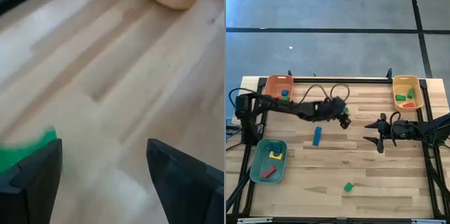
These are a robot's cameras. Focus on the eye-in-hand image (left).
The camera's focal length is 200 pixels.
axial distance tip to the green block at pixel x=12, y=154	4.8 centimetres
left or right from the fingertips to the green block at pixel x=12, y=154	left
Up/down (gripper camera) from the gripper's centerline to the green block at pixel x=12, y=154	down
